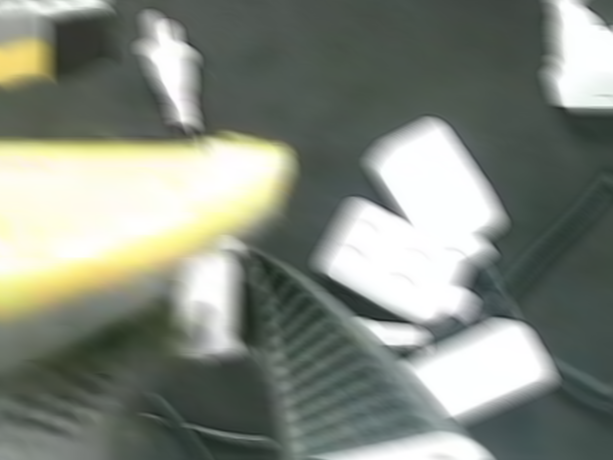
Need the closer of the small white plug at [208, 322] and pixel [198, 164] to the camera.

It looks like pixel [198, 164] is nearer.

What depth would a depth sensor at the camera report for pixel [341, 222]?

It's about 10.4 inches away.

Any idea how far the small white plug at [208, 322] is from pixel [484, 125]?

~7.8 inches

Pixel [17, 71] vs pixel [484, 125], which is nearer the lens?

Pixel [17, 71], I think.

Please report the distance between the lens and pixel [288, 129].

Estimated at 10.9 inches.

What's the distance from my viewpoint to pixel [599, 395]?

Pixel [599, 395] sits about 9.8 inches away.

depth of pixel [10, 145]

Depth: 10.5 inches.

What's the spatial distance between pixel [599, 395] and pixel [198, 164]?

I get 8.1 inches.

